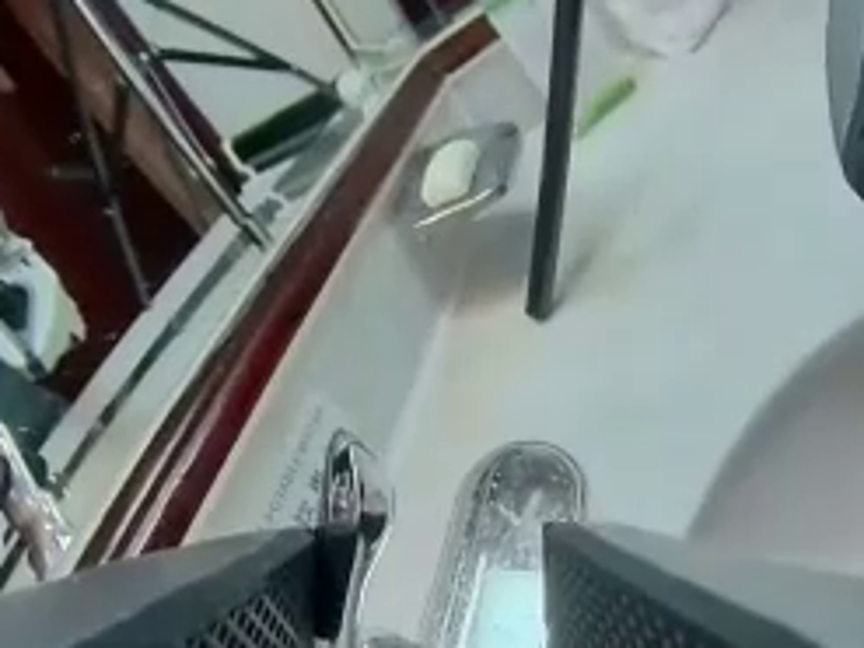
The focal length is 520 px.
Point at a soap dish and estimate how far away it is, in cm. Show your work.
Pixel: (494, 138)
Endpoints: (396, 194), (520, 156)
Size in pixels = sqrt((520 - 396)^2 + (194 - 156)^2) = 130 px
Real size ≈ 8.5 cm
Distance from the camera = focal length * real size / size in pixels = 520 * 8.5 / 130 = 34.0 cm
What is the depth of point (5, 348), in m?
0.35
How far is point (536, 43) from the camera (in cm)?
45.5
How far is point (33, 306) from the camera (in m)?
0.38
